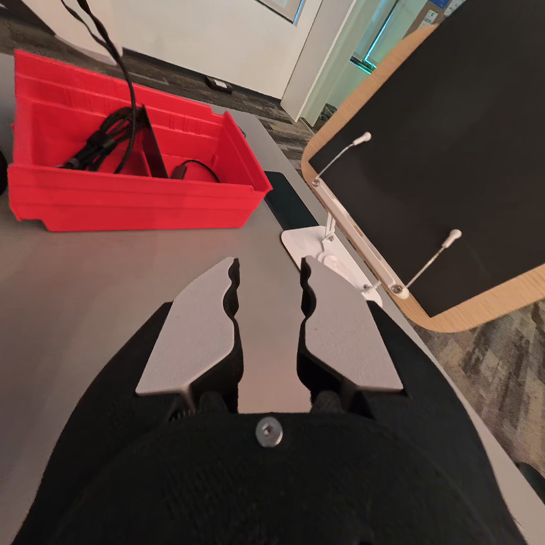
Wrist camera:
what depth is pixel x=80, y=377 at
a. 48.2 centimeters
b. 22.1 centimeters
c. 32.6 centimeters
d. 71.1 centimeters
b. 22.1 centimeters

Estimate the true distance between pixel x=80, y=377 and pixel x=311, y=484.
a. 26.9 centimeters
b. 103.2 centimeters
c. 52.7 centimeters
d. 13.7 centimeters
a. 26.9 centimeters

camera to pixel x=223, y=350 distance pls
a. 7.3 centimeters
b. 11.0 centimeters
a. 7.3 centimeters

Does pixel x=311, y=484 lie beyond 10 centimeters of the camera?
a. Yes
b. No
b. No

